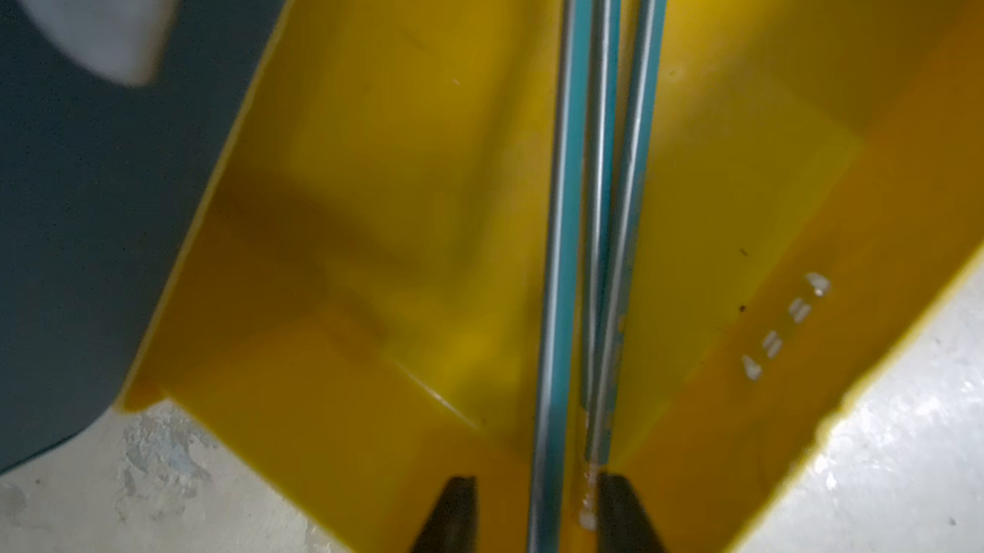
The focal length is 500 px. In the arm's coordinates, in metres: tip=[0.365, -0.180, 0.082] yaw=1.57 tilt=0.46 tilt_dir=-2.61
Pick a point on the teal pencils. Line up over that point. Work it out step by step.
Teal pencils: at (571, 96)
Where the gripper would land: (559, 472)
Offset right in the picture: about -0.002 m
Offset up in the picture: about 0.077 m
Picture right, in the arm's axes = (cos(yaw), sin(yaw)) = (cos(1.57), sin(1.57)) = (0.001, 1.000)
Picture up, in the arm's axes = (-sin(yaw), cos(yaw)) = (-1.000, 0.001)
Move = offset right * picture right + offset up * picture up = -0.002 * (0.001, 1.000) + 0.077 * (-1.000, 0.001) = (-0.077, -0.002) m
New position = tip + move = (0.365, -0.180) + (-0.077, -0.002) = (0.288, -0.182) m
Distance to move = sqrt((-0.077)^2 + (-0.002)^2) = 0.077 m
Lined up before moving (within 0.02 m)? 0.077 >= 0.02, so no
